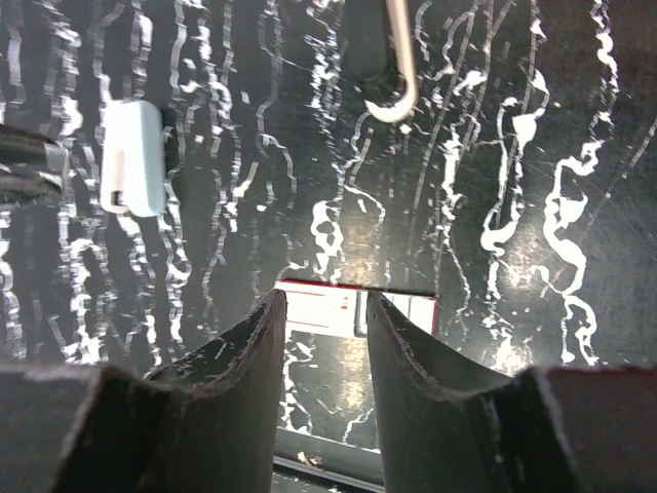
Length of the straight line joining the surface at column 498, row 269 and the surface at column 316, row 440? 21.1 cm
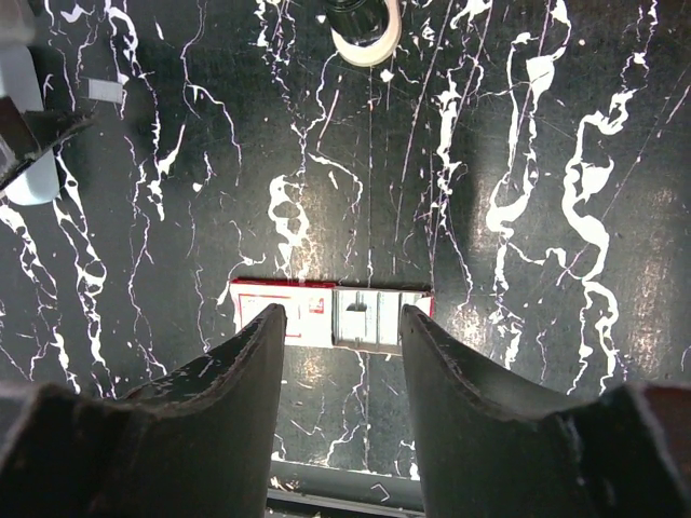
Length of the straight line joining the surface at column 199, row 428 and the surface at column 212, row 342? 24.8 cm
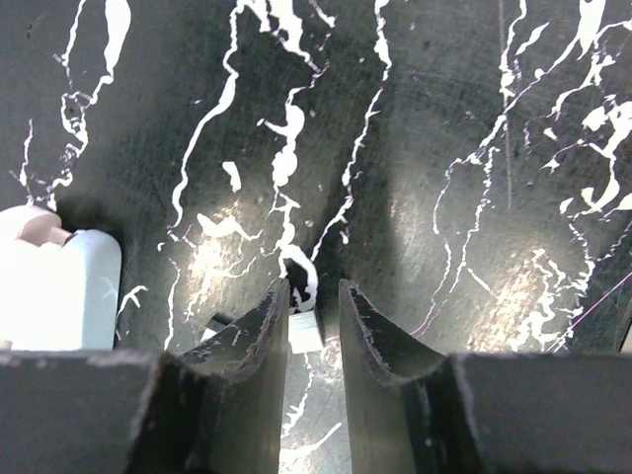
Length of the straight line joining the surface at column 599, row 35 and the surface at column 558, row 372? 14.2 cm
